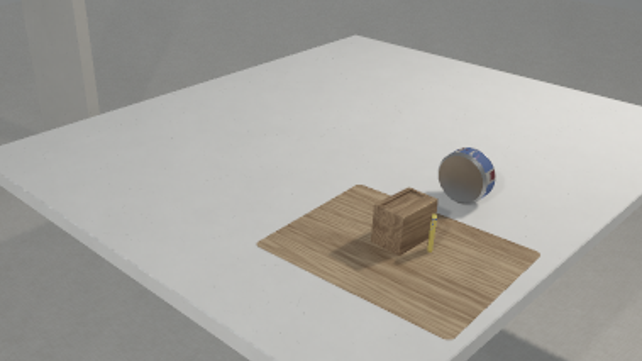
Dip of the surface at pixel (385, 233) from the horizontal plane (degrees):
90
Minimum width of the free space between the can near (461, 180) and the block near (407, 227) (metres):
0.107
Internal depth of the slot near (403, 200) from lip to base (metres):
0.003
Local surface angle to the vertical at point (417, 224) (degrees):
0
